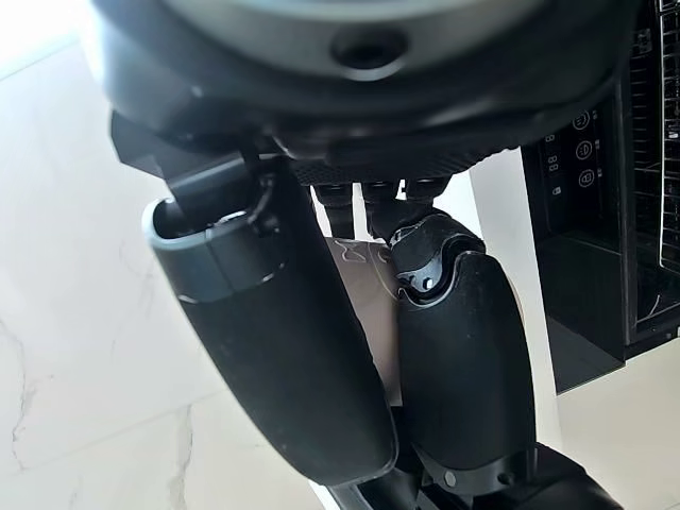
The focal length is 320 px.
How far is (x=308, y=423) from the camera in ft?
0.264

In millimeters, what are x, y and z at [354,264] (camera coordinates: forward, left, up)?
(136, -7, 1)

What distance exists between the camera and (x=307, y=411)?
79 mm

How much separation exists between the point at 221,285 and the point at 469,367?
0.279 feet

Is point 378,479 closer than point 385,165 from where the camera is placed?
No

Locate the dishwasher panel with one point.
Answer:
(563,202)

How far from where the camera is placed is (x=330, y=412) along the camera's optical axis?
0.080 metres

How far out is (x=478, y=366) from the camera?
0.106 metres

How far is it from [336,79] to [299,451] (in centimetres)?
8.6

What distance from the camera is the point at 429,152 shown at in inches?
2.49

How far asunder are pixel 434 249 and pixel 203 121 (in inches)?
3.43

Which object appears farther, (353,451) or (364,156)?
(353,451)

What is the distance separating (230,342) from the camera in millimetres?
69

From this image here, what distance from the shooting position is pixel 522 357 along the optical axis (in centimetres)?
10.9

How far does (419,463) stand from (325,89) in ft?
0.425

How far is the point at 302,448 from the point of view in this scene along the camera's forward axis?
0.278ft

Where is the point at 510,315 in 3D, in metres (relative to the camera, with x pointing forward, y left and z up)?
(0.110, -0.059, -0.017)

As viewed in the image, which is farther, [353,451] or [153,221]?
[353,451]
